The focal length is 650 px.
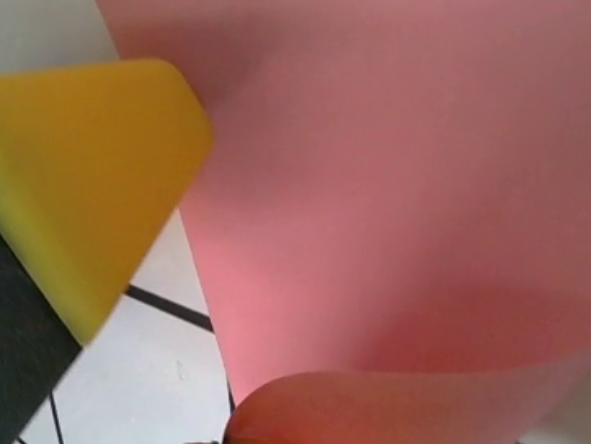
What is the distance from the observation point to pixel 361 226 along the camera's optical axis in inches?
4.09

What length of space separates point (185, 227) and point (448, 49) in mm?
69

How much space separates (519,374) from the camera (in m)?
0.09

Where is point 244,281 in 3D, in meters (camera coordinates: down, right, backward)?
(0.012, -0.010, -0.128)

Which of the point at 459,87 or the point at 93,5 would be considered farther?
the point at 93,5

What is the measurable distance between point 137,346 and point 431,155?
4.14 inches

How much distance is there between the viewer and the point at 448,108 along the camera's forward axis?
0.09 meters

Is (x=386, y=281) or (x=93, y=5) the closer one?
(x=386, y=281)

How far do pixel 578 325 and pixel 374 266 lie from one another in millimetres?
30

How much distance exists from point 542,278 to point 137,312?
0.10m

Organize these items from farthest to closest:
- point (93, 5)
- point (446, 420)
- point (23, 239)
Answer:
point (93, 5) → point (446, 420) → point (23, 239)

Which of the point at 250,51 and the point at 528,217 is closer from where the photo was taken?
the point at 528,217

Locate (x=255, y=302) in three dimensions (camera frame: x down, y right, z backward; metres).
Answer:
(0.016, -0.008, -0.127)

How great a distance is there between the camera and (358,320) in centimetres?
11.0

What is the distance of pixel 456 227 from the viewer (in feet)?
0.30

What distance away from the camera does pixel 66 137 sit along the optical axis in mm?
78

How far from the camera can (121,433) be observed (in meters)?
0.19

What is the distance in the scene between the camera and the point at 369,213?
10.2 cm

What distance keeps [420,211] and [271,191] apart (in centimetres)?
2.9

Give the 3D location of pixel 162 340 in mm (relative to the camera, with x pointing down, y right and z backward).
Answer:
(30, -33, -158)

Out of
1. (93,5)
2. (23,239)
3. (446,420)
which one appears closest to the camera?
(23,239)

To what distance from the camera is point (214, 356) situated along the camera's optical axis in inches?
5.70

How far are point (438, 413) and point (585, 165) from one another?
0.124ft
